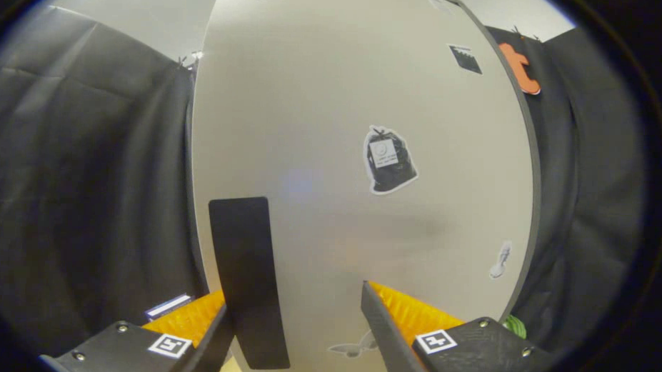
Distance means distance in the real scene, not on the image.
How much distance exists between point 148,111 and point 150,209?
15.88 inches

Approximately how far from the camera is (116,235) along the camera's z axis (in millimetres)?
451

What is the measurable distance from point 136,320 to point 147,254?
26.9 cm

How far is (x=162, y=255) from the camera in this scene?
0.590 metres

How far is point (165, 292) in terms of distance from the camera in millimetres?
552

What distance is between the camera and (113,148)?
464 mm

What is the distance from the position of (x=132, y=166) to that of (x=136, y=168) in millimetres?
17

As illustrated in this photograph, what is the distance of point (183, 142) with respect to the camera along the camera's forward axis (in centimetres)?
74.5

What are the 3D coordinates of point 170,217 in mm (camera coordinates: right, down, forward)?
(-541, 118, 652)

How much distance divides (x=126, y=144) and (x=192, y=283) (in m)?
0.600

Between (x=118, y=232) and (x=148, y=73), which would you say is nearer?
(x=118, y=232)

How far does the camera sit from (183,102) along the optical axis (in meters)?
0.763

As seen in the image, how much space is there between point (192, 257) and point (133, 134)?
1.774ft

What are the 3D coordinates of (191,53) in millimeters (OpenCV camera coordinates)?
(-670, -783, 839)

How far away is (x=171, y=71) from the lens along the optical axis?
2.291 ft

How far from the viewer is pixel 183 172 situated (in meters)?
0.728

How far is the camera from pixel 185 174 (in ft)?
2.418

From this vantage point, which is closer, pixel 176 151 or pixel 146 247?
pixel 146 247

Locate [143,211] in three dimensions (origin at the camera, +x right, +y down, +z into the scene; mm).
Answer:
(-586, 87, 563)

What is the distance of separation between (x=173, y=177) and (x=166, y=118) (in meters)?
0.266
